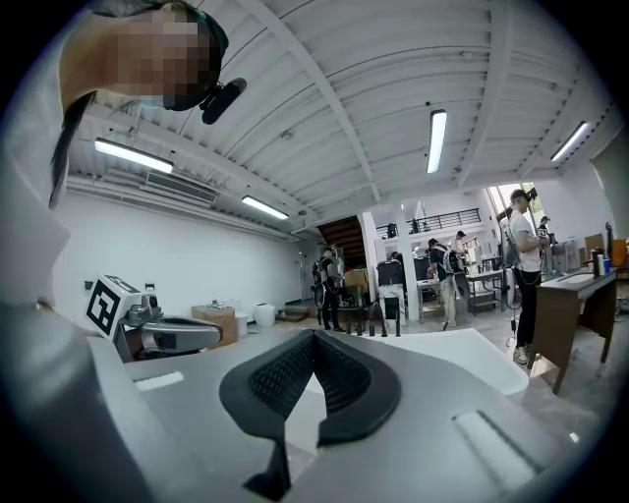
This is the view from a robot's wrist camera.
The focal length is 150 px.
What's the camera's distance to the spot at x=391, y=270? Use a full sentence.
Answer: From the lens, the spot at x=391, y=270 is about 306.4cm away.
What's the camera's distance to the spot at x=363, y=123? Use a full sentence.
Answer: From the lens, the spot at x=363, y=123 is about 143.0cm away.
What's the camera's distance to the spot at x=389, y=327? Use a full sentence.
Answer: From the lens, the spot at x=389, y=327 is about 244.3cm away.
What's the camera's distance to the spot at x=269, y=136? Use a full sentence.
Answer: From the lens, the spot at x=269, y=136 is about 154.1cm away.
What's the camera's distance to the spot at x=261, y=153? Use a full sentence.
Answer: From the lens, the spot at x=261, y=153 is about 180.5cm away.
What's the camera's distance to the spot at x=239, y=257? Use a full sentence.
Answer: From the lens, the spot at x=239, y=257 is about 344.8cm away.
